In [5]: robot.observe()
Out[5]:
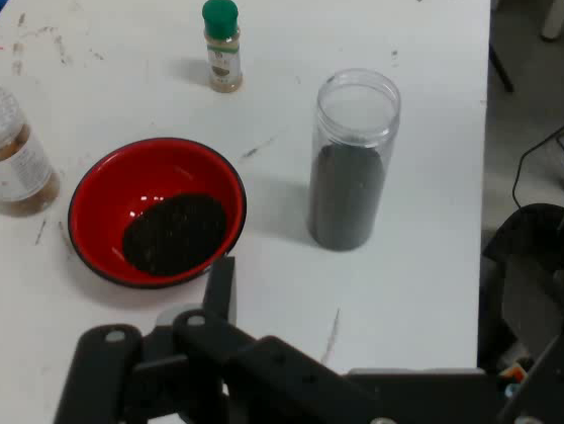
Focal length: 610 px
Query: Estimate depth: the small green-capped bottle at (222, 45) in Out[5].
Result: About 0.630 m
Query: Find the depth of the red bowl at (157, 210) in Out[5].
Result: About 0.592 m
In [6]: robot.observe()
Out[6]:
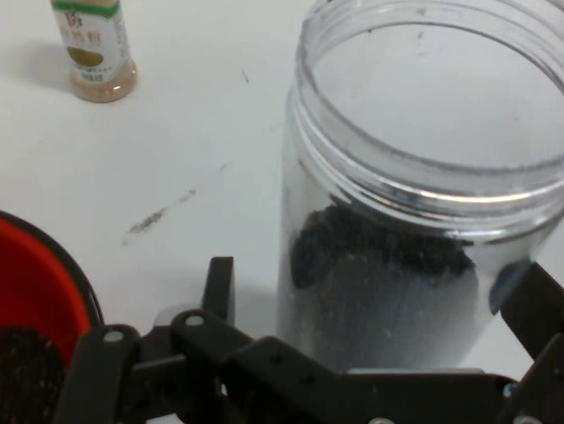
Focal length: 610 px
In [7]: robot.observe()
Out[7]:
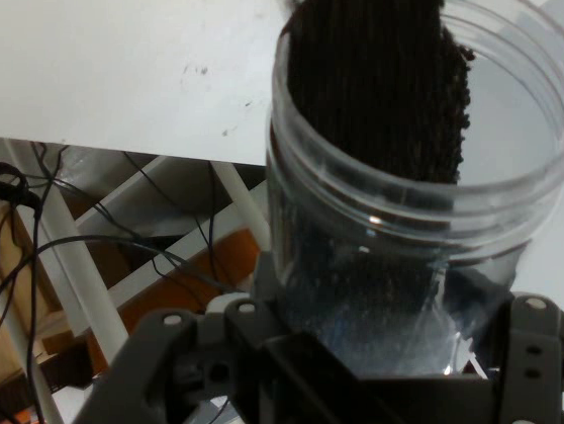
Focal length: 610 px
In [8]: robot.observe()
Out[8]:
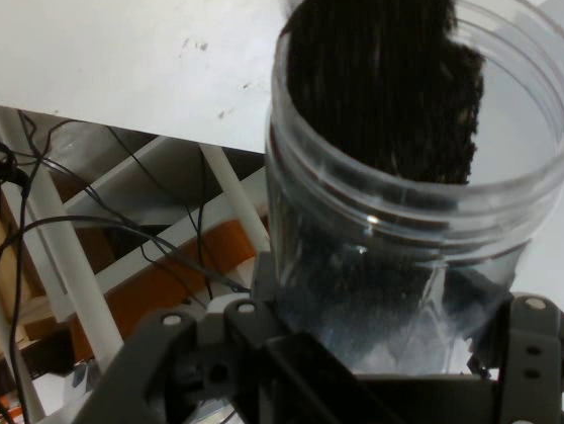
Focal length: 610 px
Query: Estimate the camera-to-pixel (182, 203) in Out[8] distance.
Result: About 1.547 m
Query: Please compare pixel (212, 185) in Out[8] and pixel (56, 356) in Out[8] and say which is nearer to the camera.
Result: Pixel (212, 185) in Out[8]
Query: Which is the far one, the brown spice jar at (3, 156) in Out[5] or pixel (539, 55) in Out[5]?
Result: Pixel (539, 55) in Out[5]
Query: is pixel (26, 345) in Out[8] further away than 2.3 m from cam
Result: No
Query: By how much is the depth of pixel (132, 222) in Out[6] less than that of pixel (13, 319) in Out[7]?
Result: 1.374 m
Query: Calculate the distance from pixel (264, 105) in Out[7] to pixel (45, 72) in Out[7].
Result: About 0.241 m
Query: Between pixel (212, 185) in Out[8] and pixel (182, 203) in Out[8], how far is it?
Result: About 0.189 m
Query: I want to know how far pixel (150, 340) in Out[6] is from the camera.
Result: About 0.136 m
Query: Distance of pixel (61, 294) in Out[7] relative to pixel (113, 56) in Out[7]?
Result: About 1.217 m
